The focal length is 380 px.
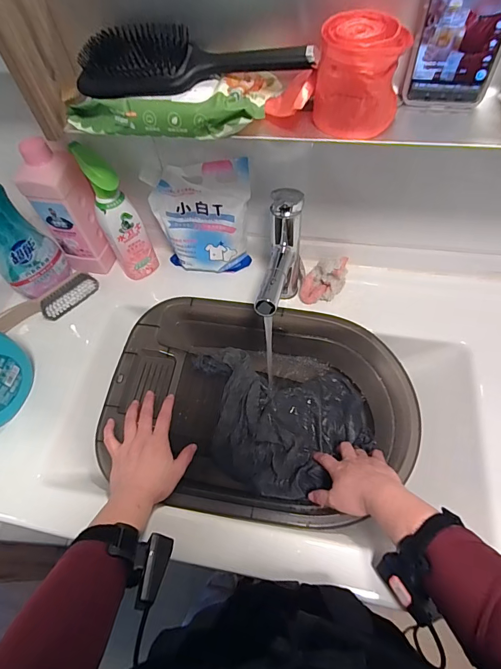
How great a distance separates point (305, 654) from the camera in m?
0.22

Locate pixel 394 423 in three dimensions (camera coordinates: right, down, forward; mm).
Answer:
(224, 138, 585)

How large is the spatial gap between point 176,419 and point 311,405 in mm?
223

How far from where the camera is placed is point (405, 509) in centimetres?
41.7

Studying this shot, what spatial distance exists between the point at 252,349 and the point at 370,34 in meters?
0.48

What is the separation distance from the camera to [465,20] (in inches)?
13.84

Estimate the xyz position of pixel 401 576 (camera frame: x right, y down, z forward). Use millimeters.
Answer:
(162, 260, 406)

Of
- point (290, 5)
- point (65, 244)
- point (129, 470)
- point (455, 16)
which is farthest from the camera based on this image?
point (65, 244)

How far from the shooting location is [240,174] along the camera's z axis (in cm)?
55.2

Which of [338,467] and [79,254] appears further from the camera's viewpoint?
[79,254]

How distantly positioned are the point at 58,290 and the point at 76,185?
7.14 inches

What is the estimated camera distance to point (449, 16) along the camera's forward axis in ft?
1.15

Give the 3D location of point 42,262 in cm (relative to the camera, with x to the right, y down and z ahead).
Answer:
(-35.1, -12.2, 63.5)

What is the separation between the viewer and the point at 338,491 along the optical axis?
49.6 cm

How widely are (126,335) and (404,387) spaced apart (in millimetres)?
461

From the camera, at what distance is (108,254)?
0.71m

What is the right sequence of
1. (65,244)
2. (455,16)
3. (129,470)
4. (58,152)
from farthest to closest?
1. (65,244)
2. (58,152)
3. (129,470)
4. (455,16)

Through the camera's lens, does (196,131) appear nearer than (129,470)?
Yes

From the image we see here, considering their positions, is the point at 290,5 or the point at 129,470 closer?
the point at 290,5

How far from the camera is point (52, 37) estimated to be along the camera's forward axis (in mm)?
410

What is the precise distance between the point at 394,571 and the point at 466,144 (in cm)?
45.8

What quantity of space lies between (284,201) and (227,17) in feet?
0.66

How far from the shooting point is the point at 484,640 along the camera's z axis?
29.7 centimetres
